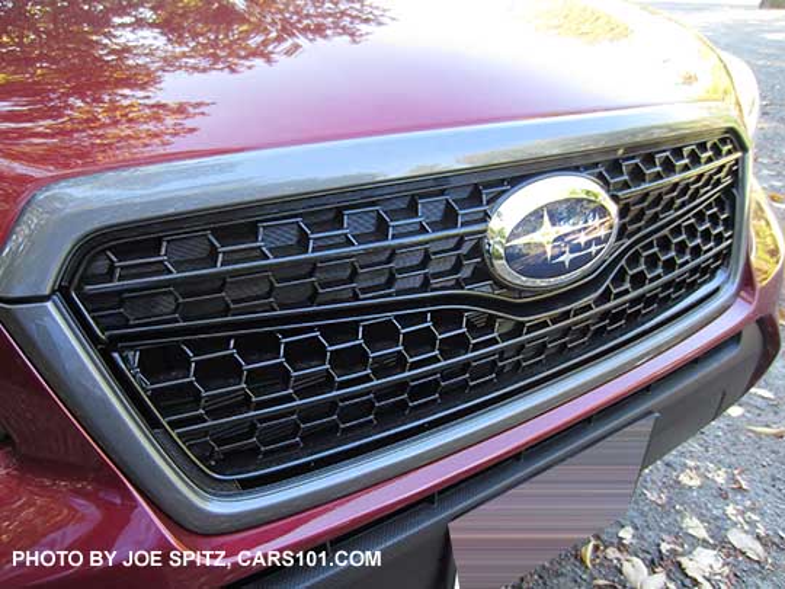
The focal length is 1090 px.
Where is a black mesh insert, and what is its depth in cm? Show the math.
Pixel: (364, 323)
Edge pixels: (114, 364), (730, 236)
Span in the image = √((730 − 114)² + (364 − 236)²) = 629 px
True span ≈ 45.1 cm
Distance = focal length × true span ÷ span in the image = 1090 × 45.1 ÷ 629 = 78.2 cm
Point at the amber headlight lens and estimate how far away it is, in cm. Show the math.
Pixel: (763, 236)
Edge pixels: (756, 182), (768, 281)
Span in the image = √((768 − 756)² + (281 − 182)²) = 100 px
True span ≈ 9.7 cm
Distance = focal length × true span ÷ span in the image = 1090 × 9.7 ÷ 100 = 105.7 cm
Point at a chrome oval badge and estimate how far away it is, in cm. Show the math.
Pixel: (551, 231)
Edge pixels: (489, 262), (612, 201)
Span in the image = √((612 − 489)² + (262 − 201)²) = 137 px
True span ≈ 10.3 cm
Distance = focal length × true span ÷ span in the image = 1090 × 10.3 ÷ 137 = 81.9 cm
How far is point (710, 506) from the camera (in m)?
1.224
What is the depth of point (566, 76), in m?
0.846
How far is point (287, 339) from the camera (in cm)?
75.5
